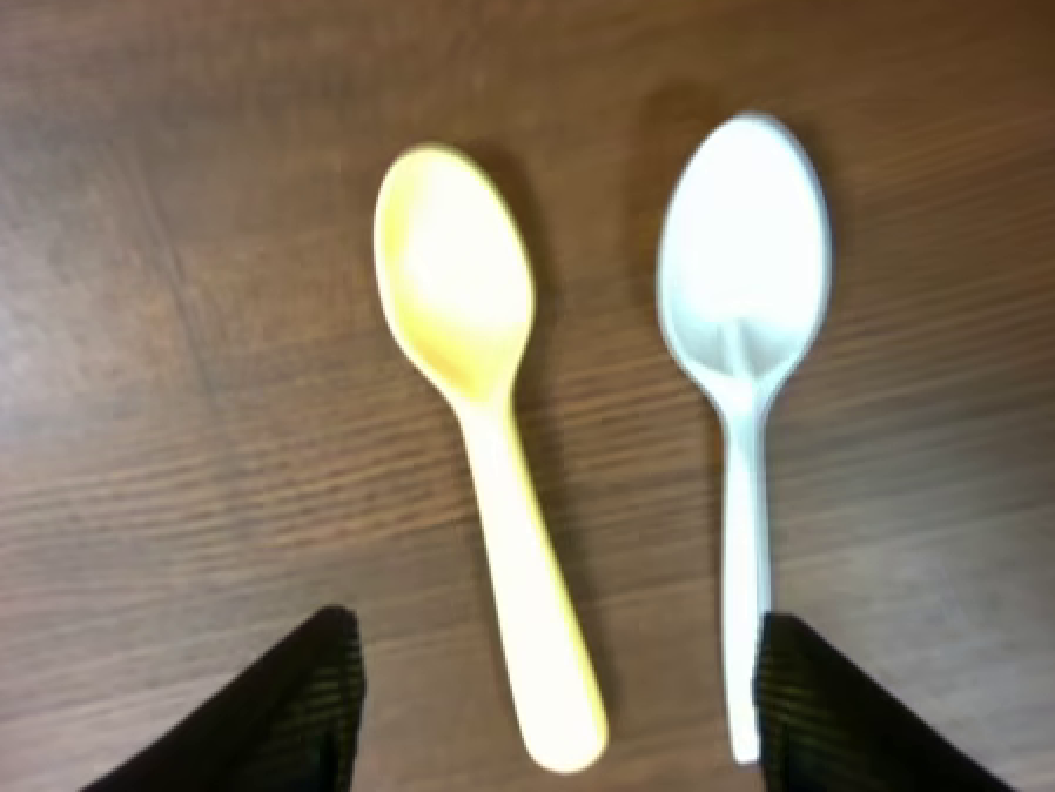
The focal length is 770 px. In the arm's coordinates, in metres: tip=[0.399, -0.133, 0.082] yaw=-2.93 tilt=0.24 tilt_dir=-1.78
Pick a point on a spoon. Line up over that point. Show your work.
Spoon: pixel (452, 259)
Where the gripper would land: (522, 443)
Offset right in the picture ≈ -0.015 m
Offset up in the picture ≈ 0.042 m
Picture right, in the arm's axes = (cos(yaw), sin(yaw)) = (cos(-2.93), sin(-2.93)) = (-0.978, -0.210)
Picture up, in the arm's axes = (-sin(yaw), cos(yaw)) = (0.210, -0.978)
Move = offset right × picture right + offset up × picture up = -0.015 × (-0.978, -0.210) + 0.042 × (0.210, -0.978) = (0.023, -0.038) m
Target = tip + move = (0.399, -0.133) + (0.023, -0.038) = (0.422, -0.171) m
Distance to move = √(0.023² + (-0.038)²) = 0.044 m
Lined up before moving (within 0.02 m)? 0.044 ≥ 0.02, so no
